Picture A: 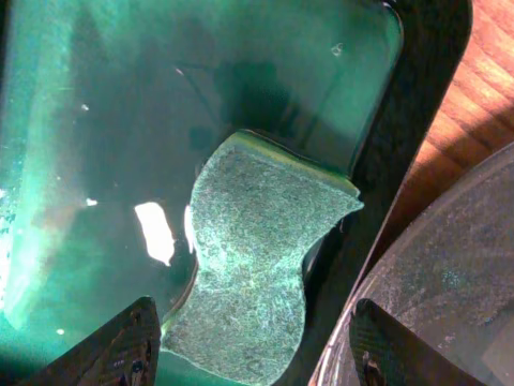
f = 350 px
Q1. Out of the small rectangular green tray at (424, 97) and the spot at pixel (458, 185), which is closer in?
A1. The small rectangular green tray at (424, 97).

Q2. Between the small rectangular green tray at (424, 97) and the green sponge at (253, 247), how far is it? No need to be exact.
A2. Approx. 10 centimetres.

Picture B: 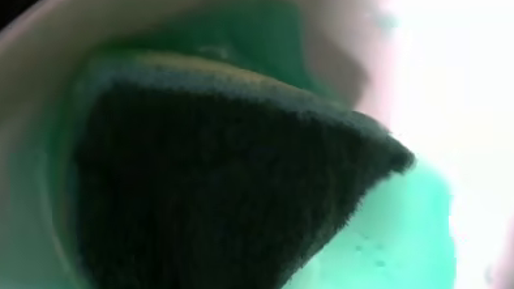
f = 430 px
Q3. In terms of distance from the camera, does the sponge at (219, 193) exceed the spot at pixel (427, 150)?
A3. No.

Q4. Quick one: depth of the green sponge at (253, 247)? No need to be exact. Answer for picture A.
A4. Approx. 16 centimetres.

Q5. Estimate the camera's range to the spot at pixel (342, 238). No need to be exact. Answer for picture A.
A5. Approx. 17 centimetres.

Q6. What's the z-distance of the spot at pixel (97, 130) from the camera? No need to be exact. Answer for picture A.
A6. Approx. 17 centimetres.

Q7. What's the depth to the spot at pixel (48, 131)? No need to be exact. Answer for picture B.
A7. Approx. 8 centimetres.

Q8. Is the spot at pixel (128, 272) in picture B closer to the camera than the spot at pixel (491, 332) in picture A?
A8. Yes.

